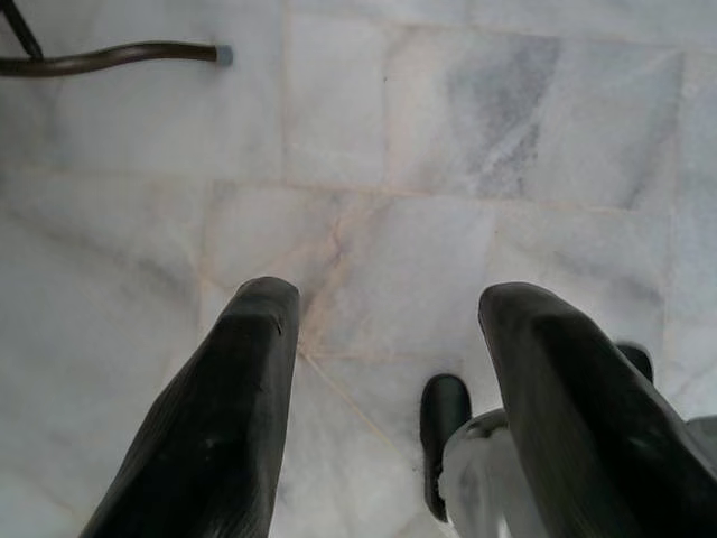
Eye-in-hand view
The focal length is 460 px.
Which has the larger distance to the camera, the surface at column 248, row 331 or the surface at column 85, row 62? the surface at column 85, row 62
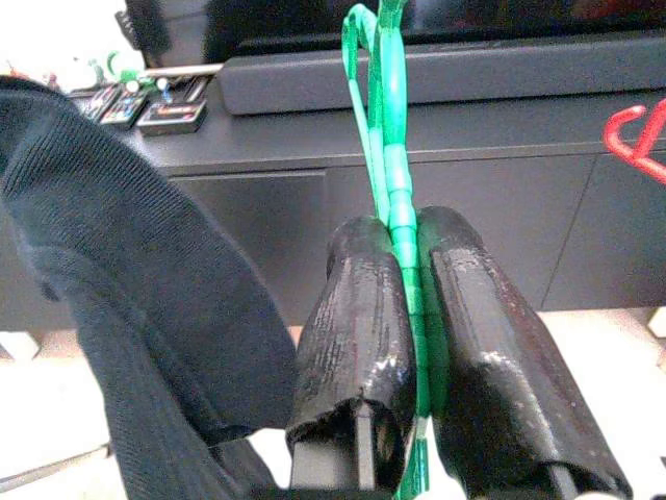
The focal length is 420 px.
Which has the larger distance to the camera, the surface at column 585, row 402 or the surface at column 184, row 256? the surface at column 184, row 256
